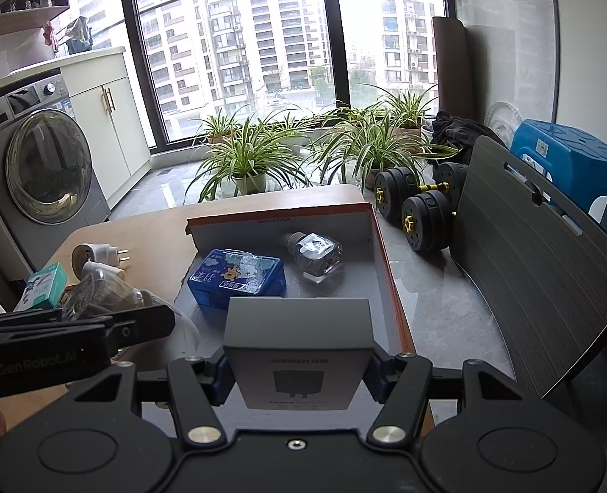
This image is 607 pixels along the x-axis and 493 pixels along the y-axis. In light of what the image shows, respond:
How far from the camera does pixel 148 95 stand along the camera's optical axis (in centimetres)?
167.8

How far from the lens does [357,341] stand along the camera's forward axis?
0.097 m

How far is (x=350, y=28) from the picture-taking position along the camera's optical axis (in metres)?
1.465

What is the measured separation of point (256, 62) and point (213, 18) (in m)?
0.400

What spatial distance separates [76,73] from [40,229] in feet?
2.580

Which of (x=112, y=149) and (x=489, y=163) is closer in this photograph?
(x=489, y=163)

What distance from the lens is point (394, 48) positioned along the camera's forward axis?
1.517 meters

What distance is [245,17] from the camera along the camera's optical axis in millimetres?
1454

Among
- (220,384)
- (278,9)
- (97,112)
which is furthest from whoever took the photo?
(278,9)

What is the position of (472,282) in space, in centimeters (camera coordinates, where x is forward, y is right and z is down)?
(78.9, 47.0, 9.2)

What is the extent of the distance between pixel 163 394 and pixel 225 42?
1.971 metres

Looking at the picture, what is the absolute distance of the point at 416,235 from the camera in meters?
0.872

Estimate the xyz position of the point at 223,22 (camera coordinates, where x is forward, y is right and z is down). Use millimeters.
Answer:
(1465, -451, -1321)

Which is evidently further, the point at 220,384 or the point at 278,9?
the point at 278,9

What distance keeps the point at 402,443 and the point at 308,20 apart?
6.372ft

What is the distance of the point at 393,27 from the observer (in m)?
1.443

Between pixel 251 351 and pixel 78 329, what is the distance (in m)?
0.069

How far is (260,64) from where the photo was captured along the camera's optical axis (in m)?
1.629

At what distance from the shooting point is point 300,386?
0.367ft

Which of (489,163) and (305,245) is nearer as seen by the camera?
(305,245)

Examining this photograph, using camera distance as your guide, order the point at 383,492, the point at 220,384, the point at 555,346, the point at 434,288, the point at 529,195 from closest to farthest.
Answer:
the point at 383,492 → the point at 220,384 → the point at 555,346 → the point at 529,195 → the point at 434,288

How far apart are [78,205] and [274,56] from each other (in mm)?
1315

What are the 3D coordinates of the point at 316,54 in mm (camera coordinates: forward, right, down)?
(1588, 78, -1114)
